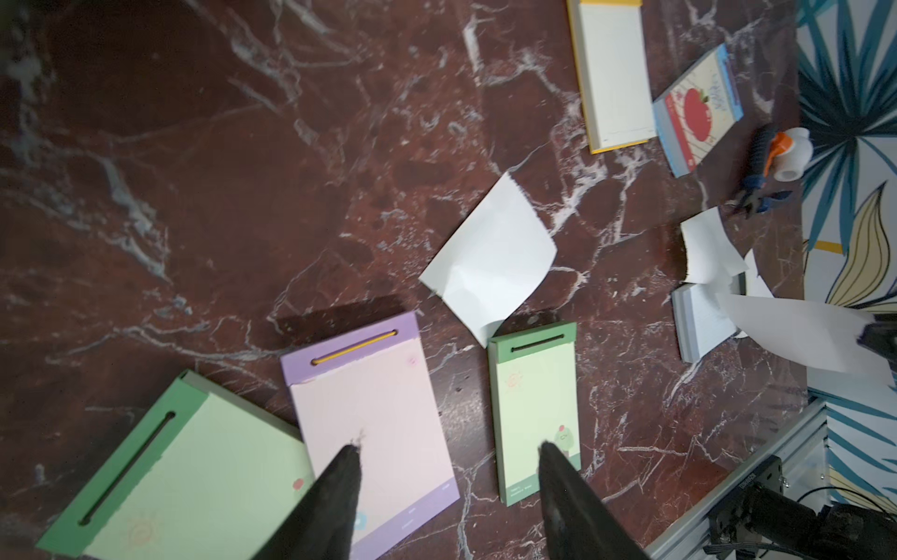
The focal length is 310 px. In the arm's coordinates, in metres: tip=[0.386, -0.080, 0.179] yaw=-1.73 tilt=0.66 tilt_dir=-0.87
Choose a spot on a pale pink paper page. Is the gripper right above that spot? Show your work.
Pale pink paper page: at (369, 403)
Going straight down, the gripper lands at: (360, 359)
Error right in the image ≈ 0.007 m
Error up in the image ≈ -0.029 m
Image right, in the arm's axes = (cos(yaw), sin(yaw)) = (cos(-1.73), sin(-1.73)) = (-0.159, -0.987)
Image up, in the arm's axes = (-sin(yaw), cos(yaw)) = (0.987, -0.159)
Move = error right * image right + error up * image up = 0.007 * (-0.159, -0.987) + (-0.029) * (0.987, -0.159) = (-0.030, -0.002) m
New position = tip + move = (0.386, -0.080) + (-0.030, -0.002) = (0.356, -0.082) m
Length of the move = sqrt((-0.030)^2 + (-0.002)^2) = 0.030 m
Lined up (within 0.02 m)? 0.030 >= 0.02, so no
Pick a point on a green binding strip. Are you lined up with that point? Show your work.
Green binding strip: at (101, 496)
Going straight down, the gripper lands at: (360, 359)
Error right in the image ≈ -0.131 m
Error up in the image ≈ -0.054 m
Image right, in the arm's axes = (cos(yaw), sin(yaw)) = (cos(-1.73), sin(-1.73)) = (-0.159, -0.987)
Image up, in the arm's axes = (-sin(yaw), cos(yaw)) = (0.987, -0.159)
Move = error right * image right + error up * image up = -0.131 * (-0.159, -0.987) + (-0.054) * (0.987, -0.159) = (-0.032, 0.138) m
New position = tip + move = (0.386, -0.080) + (-0.032, 0.138) = (0.354, 0.058) m
Length of the move = sqrt((-0.032)^2 + 0.138^2) = 0.142 m
Lined up (within 0.02 m)? 0.142 >= 0.02, so no
